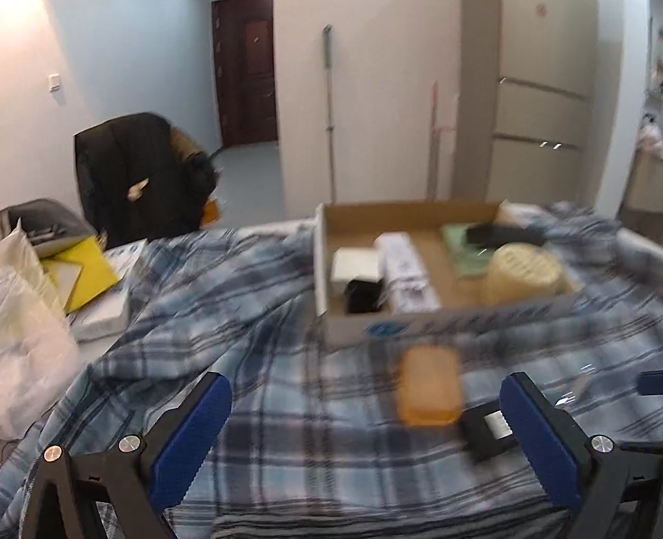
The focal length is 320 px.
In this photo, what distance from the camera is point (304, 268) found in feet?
1.099

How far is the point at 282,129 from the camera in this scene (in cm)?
155.4

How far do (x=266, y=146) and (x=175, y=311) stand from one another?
408.8 centimetres

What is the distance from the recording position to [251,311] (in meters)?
0.282

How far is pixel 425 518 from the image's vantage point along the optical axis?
127mm

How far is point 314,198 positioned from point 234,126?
112.92 inches

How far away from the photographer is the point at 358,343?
0.800 ft

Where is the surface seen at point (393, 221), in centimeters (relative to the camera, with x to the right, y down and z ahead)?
(7.4, -5.9, 38.5)

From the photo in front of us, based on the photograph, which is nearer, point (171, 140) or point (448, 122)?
point (171, 140)

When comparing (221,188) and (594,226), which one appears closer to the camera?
(594,226)

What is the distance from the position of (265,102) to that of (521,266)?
4180mm

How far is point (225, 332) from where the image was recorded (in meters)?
0.251

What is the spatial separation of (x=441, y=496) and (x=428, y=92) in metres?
1.704

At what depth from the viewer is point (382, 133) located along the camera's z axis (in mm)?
1561

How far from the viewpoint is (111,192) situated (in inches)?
43.80

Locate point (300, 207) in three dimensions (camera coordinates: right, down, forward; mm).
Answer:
(-176, -349, 1792)

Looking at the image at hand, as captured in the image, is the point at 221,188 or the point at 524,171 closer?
the point at 524,171

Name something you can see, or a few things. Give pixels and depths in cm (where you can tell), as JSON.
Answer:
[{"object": "fridge", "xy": [536, 68], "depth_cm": 91.7}, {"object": "label", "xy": [498, 425]}, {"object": "orange case", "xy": [429, 387], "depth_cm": 19.6}, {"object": "black coat", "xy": [141, 173], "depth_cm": 114.6}, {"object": "open cardboard box", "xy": [325, 252]}]
